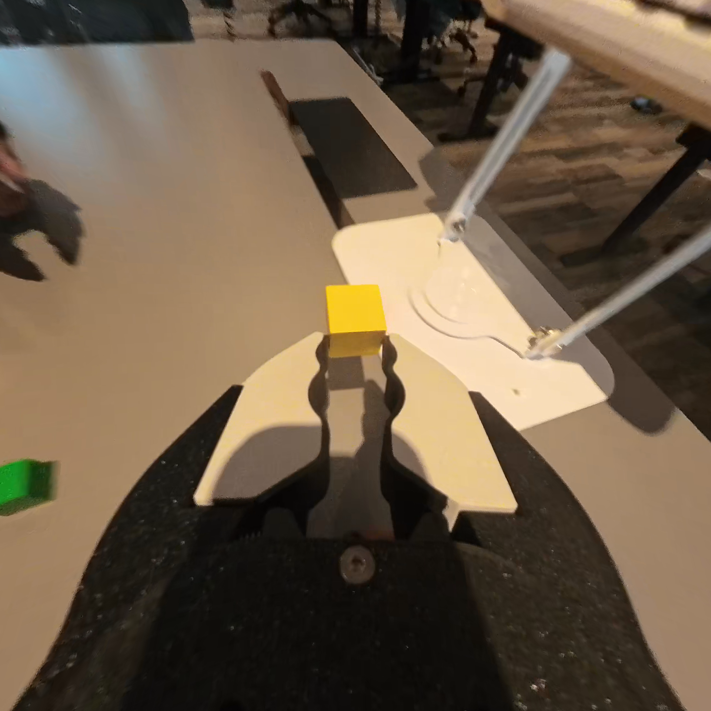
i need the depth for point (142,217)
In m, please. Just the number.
0.291
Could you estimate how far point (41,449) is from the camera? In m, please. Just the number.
0.178
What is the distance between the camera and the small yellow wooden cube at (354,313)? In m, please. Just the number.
0.130
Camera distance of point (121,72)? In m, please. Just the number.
0.458
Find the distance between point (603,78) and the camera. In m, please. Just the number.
2.998
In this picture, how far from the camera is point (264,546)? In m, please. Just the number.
0.050
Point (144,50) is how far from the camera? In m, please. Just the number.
0.512
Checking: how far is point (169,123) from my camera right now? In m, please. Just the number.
0.388
